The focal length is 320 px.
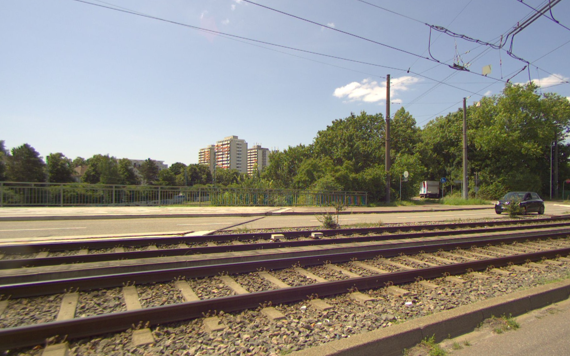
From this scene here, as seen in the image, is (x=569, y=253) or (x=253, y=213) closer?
(x=569, y=253)

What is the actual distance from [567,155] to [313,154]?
4725cm

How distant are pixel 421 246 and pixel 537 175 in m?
58.9

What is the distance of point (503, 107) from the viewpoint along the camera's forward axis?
168 feet

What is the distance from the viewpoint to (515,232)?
10669 millimetres

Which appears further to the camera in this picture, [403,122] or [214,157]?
[214,157]

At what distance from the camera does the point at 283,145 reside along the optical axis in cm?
3467

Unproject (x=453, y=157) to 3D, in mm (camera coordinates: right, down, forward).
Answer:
(31162, -3668, 59917)

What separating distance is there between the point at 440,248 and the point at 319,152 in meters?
23.6

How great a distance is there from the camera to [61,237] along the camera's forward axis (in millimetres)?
6550

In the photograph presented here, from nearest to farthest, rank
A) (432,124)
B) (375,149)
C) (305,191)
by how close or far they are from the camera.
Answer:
(305,191), (375,149), (432,124)

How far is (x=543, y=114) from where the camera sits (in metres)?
49.5

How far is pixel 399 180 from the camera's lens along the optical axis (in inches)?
1287

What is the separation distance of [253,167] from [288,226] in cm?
1333

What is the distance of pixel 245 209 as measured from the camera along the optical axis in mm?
17139

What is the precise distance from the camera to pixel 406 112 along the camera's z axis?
43.8 m

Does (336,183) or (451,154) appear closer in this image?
(336,183)

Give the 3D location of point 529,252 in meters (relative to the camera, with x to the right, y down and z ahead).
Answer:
(5.29, 1.55, 6.97)

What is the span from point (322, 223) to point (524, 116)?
174 feet

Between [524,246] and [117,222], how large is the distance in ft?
40.1

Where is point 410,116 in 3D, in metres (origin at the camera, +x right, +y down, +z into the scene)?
(16.75, -7.90, 43.27)

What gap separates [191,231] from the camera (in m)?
8.12

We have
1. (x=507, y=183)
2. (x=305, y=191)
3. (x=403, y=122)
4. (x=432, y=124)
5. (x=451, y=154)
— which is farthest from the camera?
(x=432, y=124)
